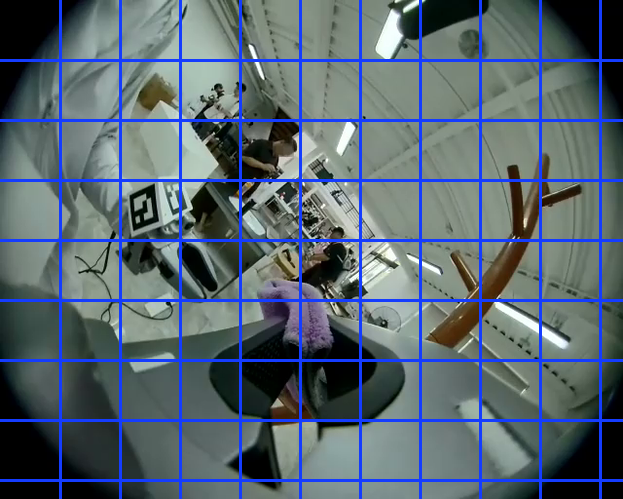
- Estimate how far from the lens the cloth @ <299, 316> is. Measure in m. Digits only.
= 0.08
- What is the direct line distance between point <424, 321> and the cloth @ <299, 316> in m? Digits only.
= 4.87
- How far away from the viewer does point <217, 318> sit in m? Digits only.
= 1.13
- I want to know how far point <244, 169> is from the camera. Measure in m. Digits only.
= 1.42
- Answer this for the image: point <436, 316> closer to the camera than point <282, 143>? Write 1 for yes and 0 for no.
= 0
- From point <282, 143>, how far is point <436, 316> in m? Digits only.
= 5.08
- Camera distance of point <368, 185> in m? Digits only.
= 3.53
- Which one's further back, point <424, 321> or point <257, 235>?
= point <424, 321>
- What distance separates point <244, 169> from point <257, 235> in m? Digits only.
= 0.81
